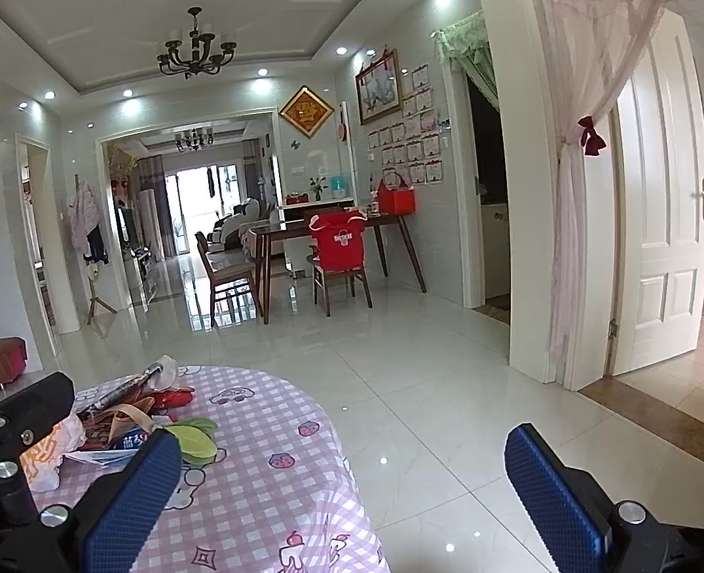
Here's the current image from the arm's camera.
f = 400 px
Pixel column 503, row 541 further away than pixel column 261, row 232? No.
How much distance separates the camera from the orange-printed plastic bag seen at column 48, row 456? Answer in a sentence. From the lens, the orange-printed plastic bag seen at column 48, row 456 is about 0.33m away.
Who's closer to the camera, pixel column 269, row 572 or pixel column 15, row 329? Answer in a sentence. From the camera's viewpoint, the closer of pixel column 269, row 572 and pixel column 15, row 329 is pixel column 269, row 572.
Tell me how far into the scene pixel column 194, row 193 sits, measured from the camera. Answer in a sentence. The distance between the camera and pixel column 194, row 193 comes out to 5.16m.
Depth to pixel column 280, row 422, please. Answer in a sentence. The distance between the lens and pixel column 280, row 422 is 0.48m.
